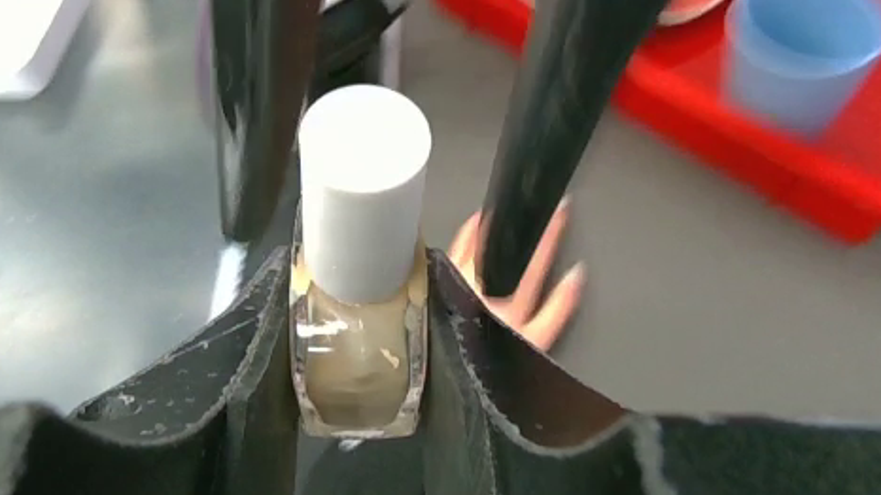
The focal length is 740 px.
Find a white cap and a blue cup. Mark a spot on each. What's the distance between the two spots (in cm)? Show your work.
White cap: at (365, 138), depth ≈ 9.2 cm
Blue cup: at (813, 25), depth ≈ 48.9 cm
Gap in the image plane ≈ 30.2 cm
Depth gap = 48.9 − 9.2 = 39.7 cm
Distance = √(gap in the image plane² + depth gap²) = √(30.2² + 39.7²) = 49.9 cm
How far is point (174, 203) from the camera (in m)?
0.619
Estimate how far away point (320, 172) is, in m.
0.091
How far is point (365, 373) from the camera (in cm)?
11.0
